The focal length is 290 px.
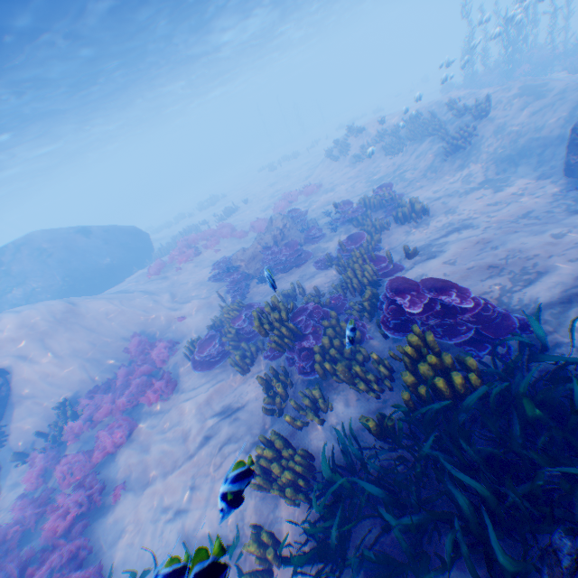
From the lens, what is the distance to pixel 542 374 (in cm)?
423

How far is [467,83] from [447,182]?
60.8ft

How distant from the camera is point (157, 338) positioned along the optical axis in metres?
13.4

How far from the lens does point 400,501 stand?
3936mm

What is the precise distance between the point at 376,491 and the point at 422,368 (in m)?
1.84

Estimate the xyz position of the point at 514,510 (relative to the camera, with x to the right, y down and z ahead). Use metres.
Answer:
(2.37, 2.33, 3.04)

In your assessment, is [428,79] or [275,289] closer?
[275,289]

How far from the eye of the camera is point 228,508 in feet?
9.39

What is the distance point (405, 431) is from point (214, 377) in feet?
21.8

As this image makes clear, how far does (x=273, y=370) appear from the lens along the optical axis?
302 inches

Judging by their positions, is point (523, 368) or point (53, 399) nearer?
point (523, 368)

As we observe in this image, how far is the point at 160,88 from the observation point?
98.1ft

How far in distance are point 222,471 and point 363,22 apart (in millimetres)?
85486

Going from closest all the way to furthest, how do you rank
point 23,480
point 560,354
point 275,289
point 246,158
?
point 560,354 → point 275,289 → point 23,480 → point 246,158

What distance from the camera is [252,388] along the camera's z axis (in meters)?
8.28

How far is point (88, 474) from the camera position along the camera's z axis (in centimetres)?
792

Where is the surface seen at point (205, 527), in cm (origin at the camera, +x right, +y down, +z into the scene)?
(-172, 490, 593)

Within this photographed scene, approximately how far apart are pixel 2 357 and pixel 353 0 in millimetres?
52179

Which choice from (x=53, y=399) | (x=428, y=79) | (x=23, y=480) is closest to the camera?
(x=23, y=480)

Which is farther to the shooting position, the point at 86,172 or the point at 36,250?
the point at 86,172

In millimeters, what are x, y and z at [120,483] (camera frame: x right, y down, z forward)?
(-4451, 5143, 7637)

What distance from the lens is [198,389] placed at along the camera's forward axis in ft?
31.3

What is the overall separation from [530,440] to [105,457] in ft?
35.1
